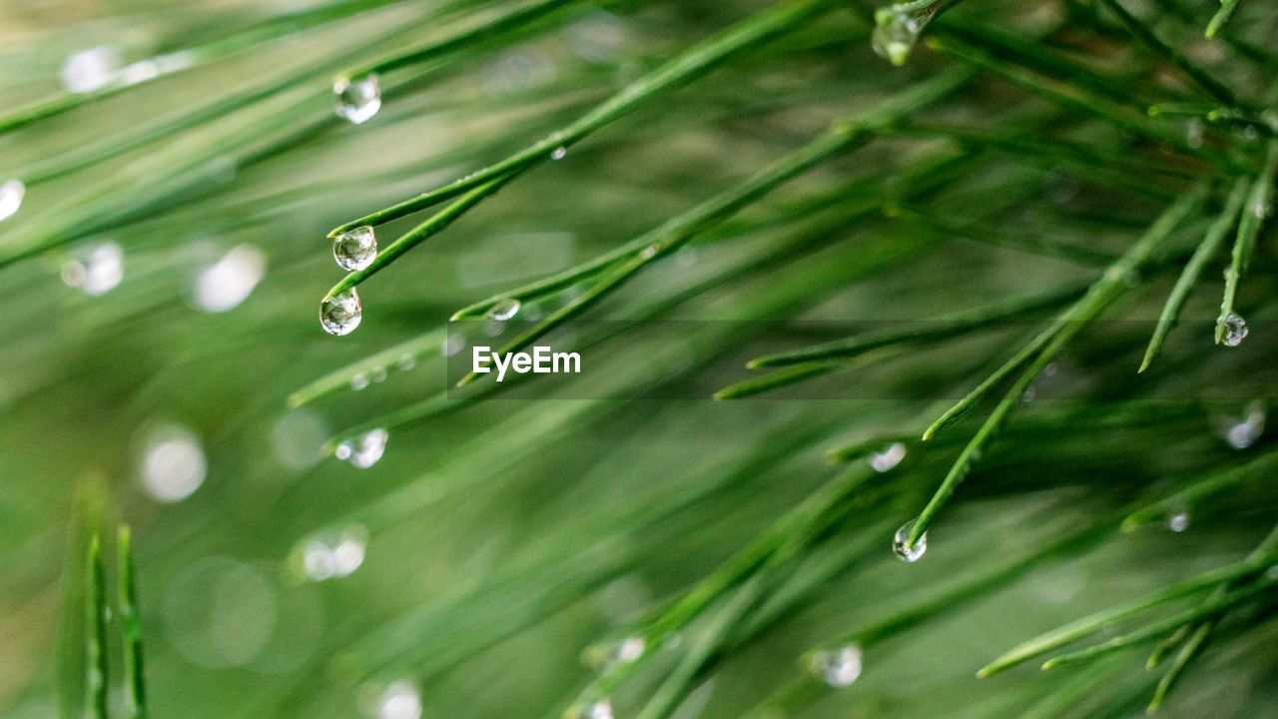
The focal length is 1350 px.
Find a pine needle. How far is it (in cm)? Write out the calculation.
Location: (1195, 272)
Edge pixels: (1139, 371), (1244, 180)
Apparent span = √((1244 - 1139)² + (371 - 180)²) = 218 px
Real span ≈ 1.6 cm
Depth = focal length × real span / apparent span = 1350 × 1.6 / 218 = 9.9 cm
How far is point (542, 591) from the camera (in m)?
0.13
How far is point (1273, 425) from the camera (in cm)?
12.2
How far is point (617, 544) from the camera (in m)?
0.13
